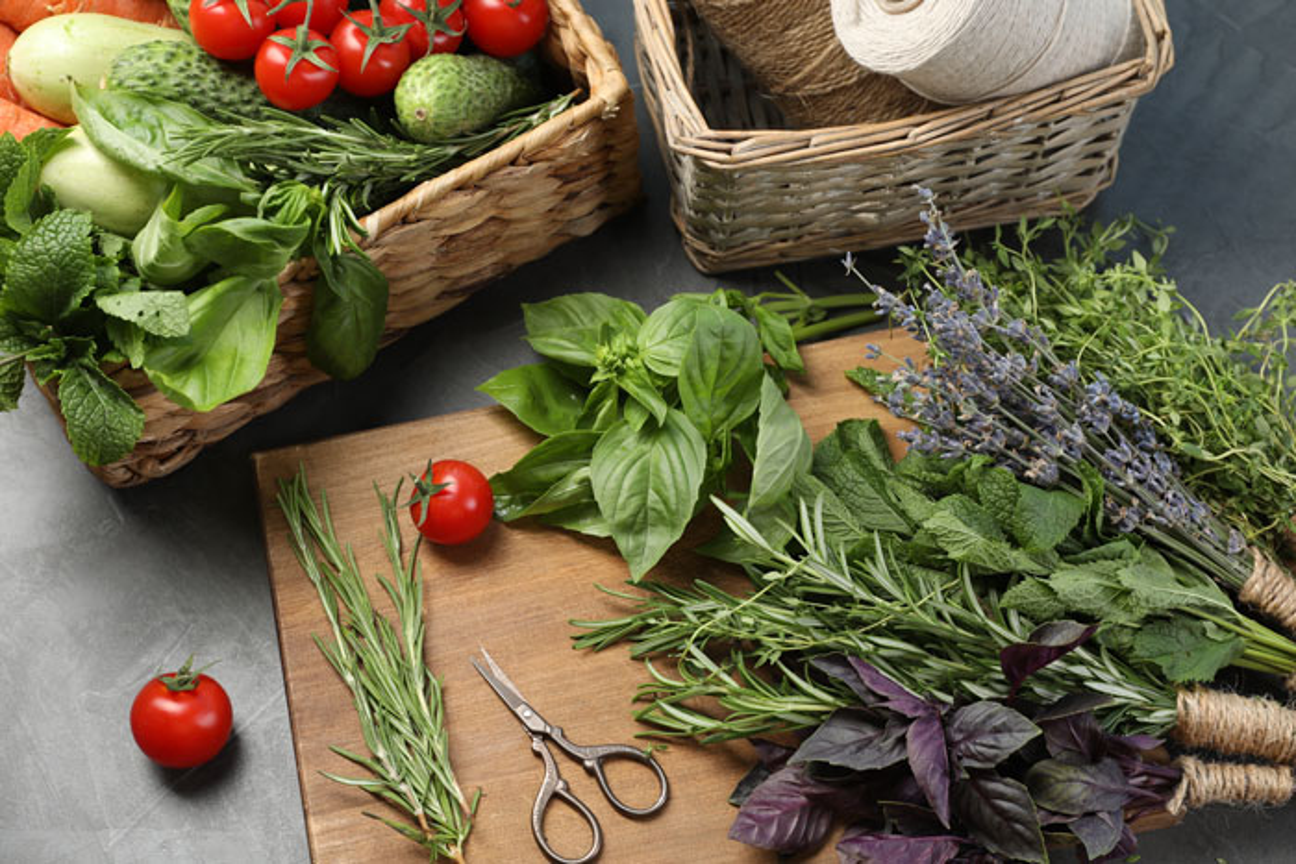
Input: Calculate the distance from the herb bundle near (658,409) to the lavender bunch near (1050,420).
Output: 154 millimetres
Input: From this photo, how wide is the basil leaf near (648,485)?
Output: 43 millimetres
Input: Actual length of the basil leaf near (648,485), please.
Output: 68 millimetres
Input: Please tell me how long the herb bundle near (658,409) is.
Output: 171 millimetres
